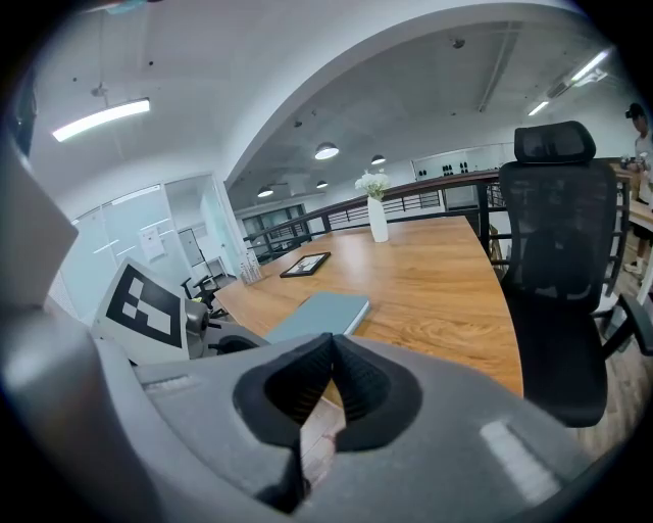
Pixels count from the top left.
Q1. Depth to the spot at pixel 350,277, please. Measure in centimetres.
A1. 45.7 centimetres

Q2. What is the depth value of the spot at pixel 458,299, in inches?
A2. 9.2 inches

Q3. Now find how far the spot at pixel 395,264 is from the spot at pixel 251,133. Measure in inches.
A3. 92.3 inches

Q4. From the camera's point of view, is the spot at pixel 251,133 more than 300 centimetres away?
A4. no

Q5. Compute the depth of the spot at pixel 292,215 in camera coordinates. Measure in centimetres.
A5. 615.4 centimetres

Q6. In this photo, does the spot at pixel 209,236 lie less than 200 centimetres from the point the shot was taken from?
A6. no

